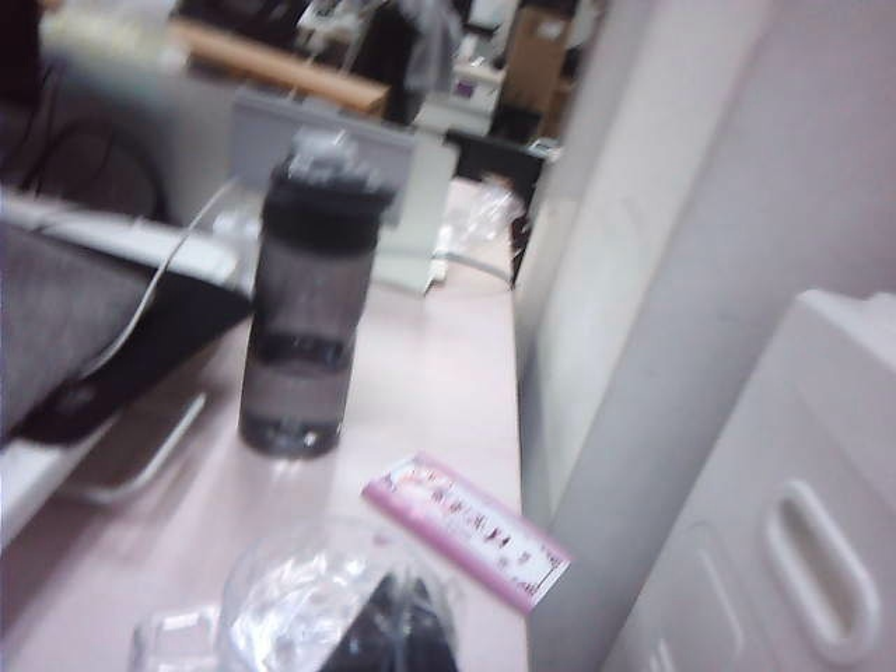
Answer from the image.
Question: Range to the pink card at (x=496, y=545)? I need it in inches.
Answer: Close to 15.1 in.

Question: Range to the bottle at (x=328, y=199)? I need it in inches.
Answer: Close to 13.5 in.

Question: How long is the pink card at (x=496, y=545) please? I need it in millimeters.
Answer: It's about 124 mm long.

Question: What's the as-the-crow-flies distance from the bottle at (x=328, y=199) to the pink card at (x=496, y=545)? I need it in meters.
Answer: Close to 0.224 m.

